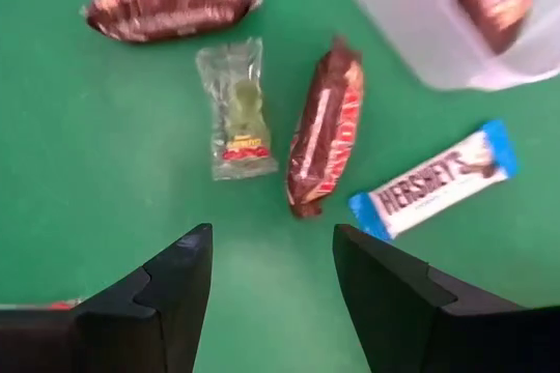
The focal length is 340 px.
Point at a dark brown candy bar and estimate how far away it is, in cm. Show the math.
Position in the image: (324, 141)
Edges: (299, 217), (352, 51)
Size in pixels = √((352 − 299)² + (217 − 51)²) = 174 px
Real size ≈ 9.0 cm
Depth = focal length × real size / size in pixels = 340 × 9.0 / 174 = 17.6 cm
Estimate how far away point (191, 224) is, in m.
0.203
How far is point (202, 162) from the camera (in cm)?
20.0
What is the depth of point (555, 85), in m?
0.188
